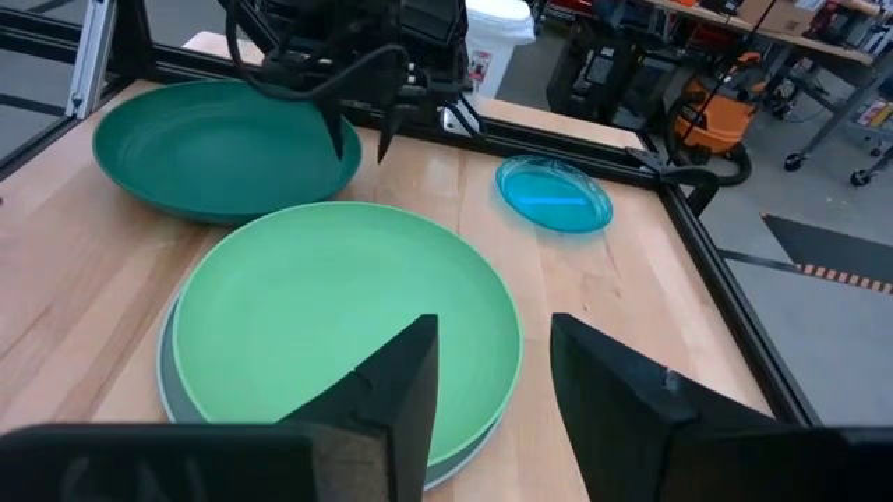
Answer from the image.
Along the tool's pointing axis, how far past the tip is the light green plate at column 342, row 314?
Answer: 0.233 metres
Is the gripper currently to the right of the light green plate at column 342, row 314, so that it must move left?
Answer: yes
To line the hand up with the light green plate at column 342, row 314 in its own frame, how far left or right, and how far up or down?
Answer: 0.097 metres left, then 0.120 metres down
